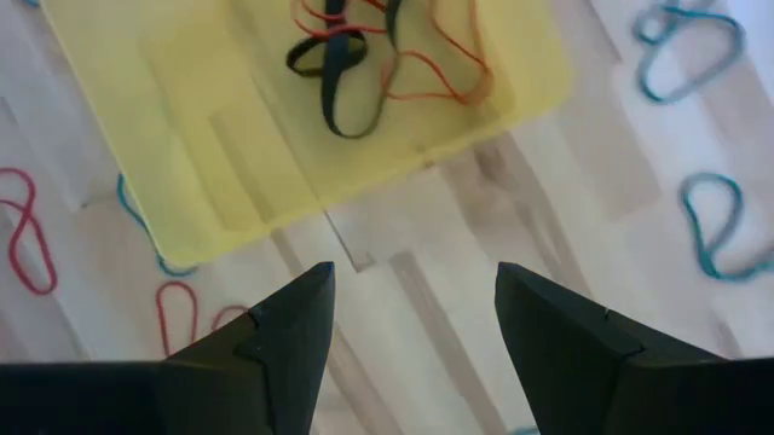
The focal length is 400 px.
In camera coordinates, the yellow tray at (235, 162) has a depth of 28.7 cm.
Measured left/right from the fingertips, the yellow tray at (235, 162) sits 12.1 cm to the left.
